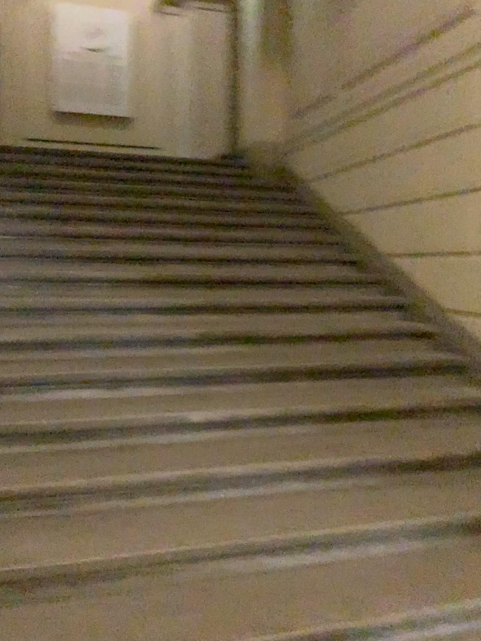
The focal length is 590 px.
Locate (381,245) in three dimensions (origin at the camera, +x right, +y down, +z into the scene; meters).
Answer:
(1.01, -0.54, 4.28)

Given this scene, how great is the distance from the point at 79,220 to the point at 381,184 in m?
2.20

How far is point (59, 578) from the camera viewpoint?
1.91 meters

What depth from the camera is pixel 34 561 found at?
1.86 meters

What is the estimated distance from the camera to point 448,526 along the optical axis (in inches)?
89.7

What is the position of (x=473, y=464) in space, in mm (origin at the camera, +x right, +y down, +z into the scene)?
(1021, 633, 2617)

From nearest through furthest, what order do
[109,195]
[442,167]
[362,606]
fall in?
[362,606] → [442,167] → [109,195]

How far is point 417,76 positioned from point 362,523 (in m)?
2.98

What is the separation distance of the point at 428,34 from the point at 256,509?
10.5ft

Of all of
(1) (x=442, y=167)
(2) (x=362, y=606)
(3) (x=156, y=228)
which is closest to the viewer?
(2) (x=362, y=606)

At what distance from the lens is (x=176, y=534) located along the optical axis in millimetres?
2012

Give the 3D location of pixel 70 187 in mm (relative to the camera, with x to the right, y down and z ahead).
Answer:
(-1382, -1086, 4834)

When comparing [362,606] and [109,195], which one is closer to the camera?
[362,606]

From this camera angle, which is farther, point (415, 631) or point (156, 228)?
point (156, 228)

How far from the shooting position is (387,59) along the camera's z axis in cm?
425

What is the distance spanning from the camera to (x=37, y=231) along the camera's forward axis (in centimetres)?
411

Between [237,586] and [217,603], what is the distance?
0.34 ft

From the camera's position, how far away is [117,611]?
5.87ft

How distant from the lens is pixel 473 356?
3.26 meters

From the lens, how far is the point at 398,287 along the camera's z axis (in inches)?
157

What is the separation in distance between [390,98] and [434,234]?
3.75 feet

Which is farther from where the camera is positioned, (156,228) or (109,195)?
(109,195)

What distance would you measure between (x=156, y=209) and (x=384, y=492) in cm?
298
